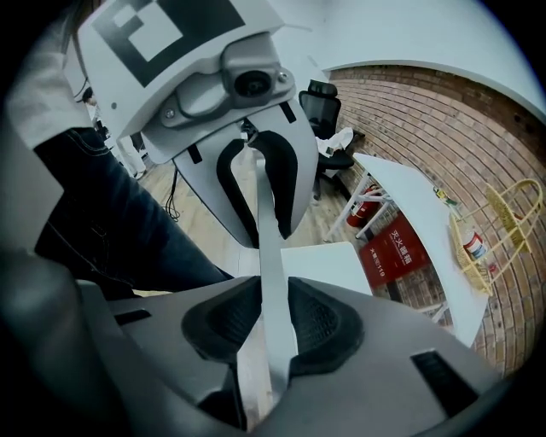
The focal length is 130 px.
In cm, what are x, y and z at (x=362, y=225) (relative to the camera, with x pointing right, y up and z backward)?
(86.4, -10.3, -112.5)

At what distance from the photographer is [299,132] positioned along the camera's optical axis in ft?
0.323

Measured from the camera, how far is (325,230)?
1.130 m

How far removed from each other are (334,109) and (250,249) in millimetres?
1707

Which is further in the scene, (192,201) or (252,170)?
(252,170)

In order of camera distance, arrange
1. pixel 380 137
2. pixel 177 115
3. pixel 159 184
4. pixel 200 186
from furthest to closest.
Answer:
pixel 159 184 → pixel 380 137 → pixel 200 186 → pixel 177 115

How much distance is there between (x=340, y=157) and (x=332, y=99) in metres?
0.687

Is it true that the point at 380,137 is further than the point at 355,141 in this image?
No

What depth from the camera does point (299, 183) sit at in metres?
0.114

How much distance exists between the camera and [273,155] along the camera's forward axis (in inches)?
5.01

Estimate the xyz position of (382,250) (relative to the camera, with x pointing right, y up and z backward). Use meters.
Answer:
(0.742, -0.241, -0.716)

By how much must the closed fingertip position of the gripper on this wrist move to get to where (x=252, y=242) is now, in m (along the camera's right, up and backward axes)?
(-0.014, 0.025, -0.021)

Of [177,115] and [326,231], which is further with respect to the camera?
[326,231]

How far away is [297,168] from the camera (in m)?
0.109

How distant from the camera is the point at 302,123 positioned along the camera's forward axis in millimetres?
96

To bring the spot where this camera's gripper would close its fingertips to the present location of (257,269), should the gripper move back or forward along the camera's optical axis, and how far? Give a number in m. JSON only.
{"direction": "forward", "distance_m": 0.752}

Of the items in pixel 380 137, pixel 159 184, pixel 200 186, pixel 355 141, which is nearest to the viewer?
pixel 200 186

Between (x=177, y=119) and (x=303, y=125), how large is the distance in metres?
0.100

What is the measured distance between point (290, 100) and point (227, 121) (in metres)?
0.056

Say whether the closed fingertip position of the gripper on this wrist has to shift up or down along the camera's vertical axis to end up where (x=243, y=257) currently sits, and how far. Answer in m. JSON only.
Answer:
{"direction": "down", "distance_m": 0.256}

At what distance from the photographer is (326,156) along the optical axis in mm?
1232

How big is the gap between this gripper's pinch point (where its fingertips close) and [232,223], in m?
0.056

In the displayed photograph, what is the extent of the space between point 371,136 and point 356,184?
51.9 centimetres

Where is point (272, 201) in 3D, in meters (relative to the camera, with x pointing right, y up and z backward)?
(-0.001, 0.013, -0.130)

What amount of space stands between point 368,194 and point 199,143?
0.874 meters

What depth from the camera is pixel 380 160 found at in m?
0.506

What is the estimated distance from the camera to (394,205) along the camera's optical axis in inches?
31.27
